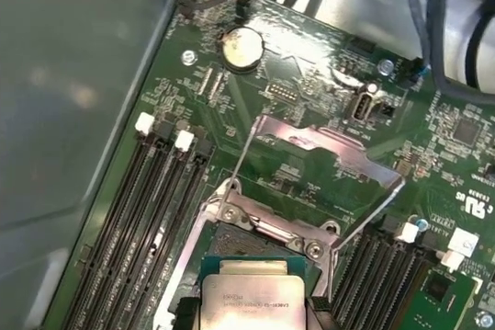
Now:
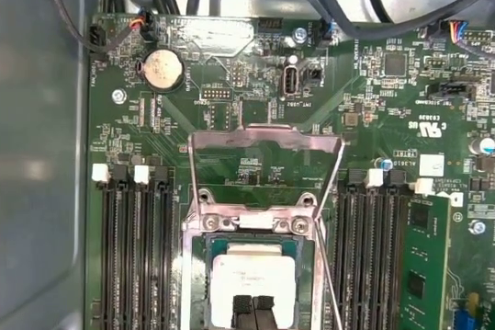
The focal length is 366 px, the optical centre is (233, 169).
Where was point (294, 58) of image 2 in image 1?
[373, 87]
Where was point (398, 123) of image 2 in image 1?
[446, 189]
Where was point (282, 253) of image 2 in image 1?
[287, 271]
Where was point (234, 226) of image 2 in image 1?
[251, 226]
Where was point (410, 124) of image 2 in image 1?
[458, 195]
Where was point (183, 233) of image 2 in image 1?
[198, 213]
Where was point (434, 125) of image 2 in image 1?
[481, 205]
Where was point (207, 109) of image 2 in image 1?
[268, 103]
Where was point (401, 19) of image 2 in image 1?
[488, 90]
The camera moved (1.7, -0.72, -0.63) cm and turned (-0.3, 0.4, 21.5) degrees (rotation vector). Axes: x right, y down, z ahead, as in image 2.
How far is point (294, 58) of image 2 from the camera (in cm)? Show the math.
In image 1: (373, 87)
Lens distortion: small
Corrected for the turn = (373, 87) rotated by (0.3, -0.4, -21.5) degrees = (330, 40)
Parallax in x = 330 − 294 = 36 px
Pixels from centre = 330 − 233 = 97 px
Depth = (focal length × move right − pixels from centre × move ahead) / parallax = (366 × 1.7 − 97 × (-0.63)) / 36 = (622.2 − (-61.11)) / 36 = 683.31 / 36 = 19.0 cm
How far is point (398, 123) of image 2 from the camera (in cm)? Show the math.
In image 1: (446, 189)
Lens distortion: small
Corrected for the turn = (446, 189) rotated by (0.3, -0.4, -21.5) degrees = (435, 108)
Parallax in x = 435 − 398 = 37 px
Pixels from centre = 435 − 233 = 202 px
Depth = (focal length × move right − pixels from centre × move ahead) / parallax = (366 × 1.7 − 202 × (-0.63)) / 37 = (622.2 − (-127.26)) / 37 = 749.46 / 37 = 20.3 cm
